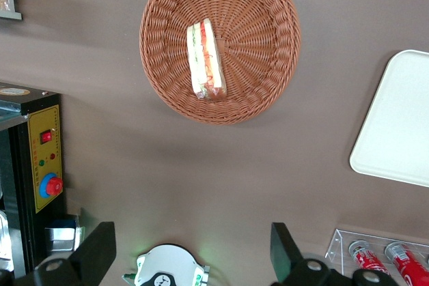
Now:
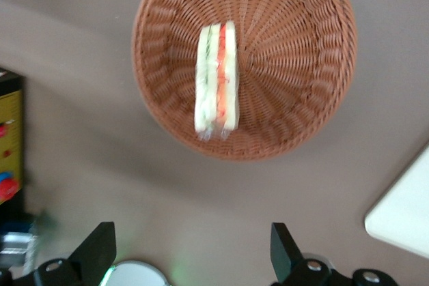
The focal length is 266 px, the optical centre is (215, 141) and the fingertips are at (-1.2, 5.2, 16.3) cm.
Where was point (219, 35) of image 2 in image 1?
[200, 29]
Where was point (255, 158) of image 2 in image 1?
[245, 116]
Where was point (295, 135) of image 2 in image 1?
[271, 92]
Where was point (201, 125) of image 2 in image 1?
[197, 89]
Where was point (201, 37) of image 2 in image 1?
[187, 32]
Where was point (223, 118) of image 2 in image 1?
[212, 80]
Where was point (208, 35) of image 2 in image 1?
[193, 31]
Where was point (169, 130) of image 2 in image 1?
[176, 107]
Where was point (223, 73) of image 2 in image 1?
[207, 51]
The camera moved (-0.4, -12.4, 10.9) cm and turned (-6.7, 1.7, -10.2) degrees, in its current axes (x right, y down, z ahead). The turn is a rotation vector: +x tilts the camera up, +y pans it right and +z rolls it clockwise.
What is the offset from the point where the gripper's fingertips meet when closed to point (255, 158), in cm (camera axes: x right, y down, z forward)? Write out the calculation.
Match in image 1: (245, 116)
Lens distortion: small
With the camera's turn undone = (245, 116) rotated by (6.7, -1.7, 10.2) degrees = (244, 90)
Parallax in y = 90 - 158 = -68 px
Pixels from centre = 90 - 141 = -51 px
Depth = (focal length * move down - pixels from centre * move ahead) / parallax = (266 * (-12.4) - (-51) * 10.9) / (-68) = (-3298.4 - (-555.9)) / (-68) = -2742.5 / (-68) = 40.3 cm
Right of the camera ~ 6.2 cm
Down from the camera ~ 2.5 cm
From the fingertips = (right, down, depth) - fingertips = (6.2, 2.5, 40.3) - (-1.2, 5.2, 16.3) = (7.4, -2.7, 24.0) cm
Between the fingers? no
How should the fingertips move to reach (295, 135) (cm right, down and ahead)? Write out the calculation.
Match in image 1: (271, 92)
Lens distortion: small
With the camera's turn undone = (271, 92) rotated by (6.7, -1.7, 10.2) degrees = (275, 70)
Parallax in y = 70 - 135 = -65 px
Pixels from centre = 70 - 141 = -71 px
Depth = (focal length * move down - pixels from centre * move ahead) / parallax = (266 * (-12.4) - (-71) * 10.9) / (-65) = (-3298.4 - (-773.9)) / (-65) = -2524.5 / (-65) = 38.8 cm
Right of the camera = (x - centre x) * depth / focal length = (295 - 215) * 38.8 / 266 = 11.7 cm
Down from the camera = (y - centre y) * depth / focal length = (135 - 141) * 38.8 / 266 = -0.9 cm
From the fingertips = (right, down, depth) - fingertips = (11.7, -0.9, 38.8) - (-1.2, 5.2, 16.3) = (12.9, -6.1, 22.5) cm
Between the fingers? no
